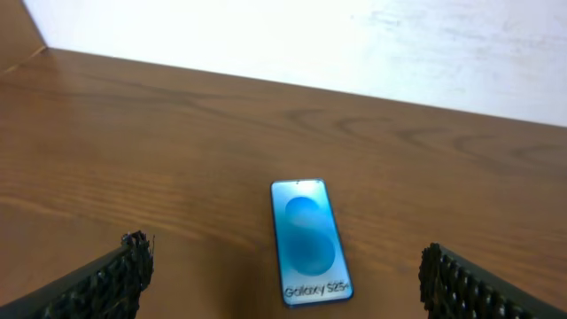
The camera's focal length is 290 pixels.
**Question:** Advance the TCP 0.12 meters along its approach direction: would it remain short of the phone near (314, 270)? Yes or no?
**Answer:** yes

**Question:** What's the sideways correction so the jaws line up with the phone? Answer in a sentence.
**Answer:** The sideways correction needed to align the end effector with the phone is 0.031 meters right.

